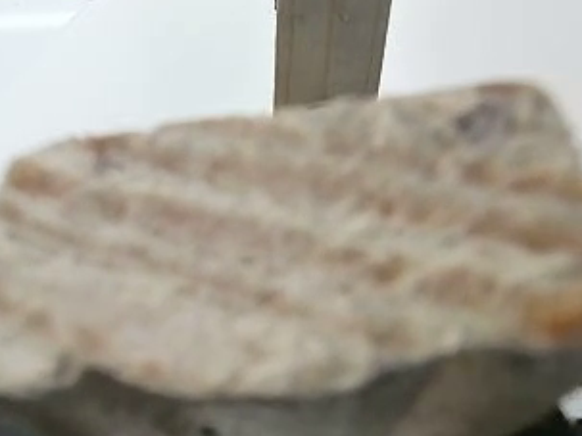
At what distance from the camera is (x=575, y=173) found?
53 millimetres

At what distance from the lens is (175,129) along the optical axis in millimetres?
60

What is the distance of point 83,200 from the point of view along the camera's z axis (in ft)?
0.184

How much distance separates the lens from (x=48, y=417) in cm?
5.1

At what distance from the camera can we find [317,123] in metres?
0.059

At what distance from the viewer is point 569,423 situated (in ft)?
0.218

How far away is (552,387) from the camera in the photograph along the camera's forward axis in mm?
52

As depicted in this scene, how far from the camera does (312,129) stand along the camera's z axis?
0.059 m

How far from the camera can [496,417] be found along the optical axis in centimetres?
5.5
